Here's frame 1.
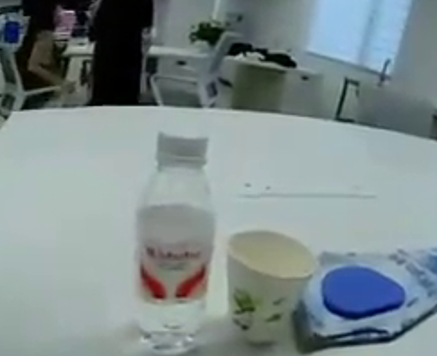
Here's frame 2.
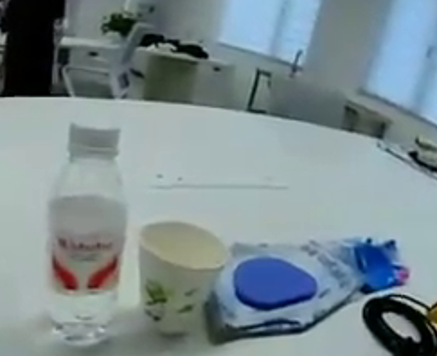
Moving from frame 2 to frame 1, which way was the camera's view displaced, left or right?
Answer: Left.
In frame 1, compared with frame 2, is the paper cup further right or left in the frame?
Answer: Right.
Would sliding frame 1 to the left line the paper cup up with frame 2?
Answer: Yes.
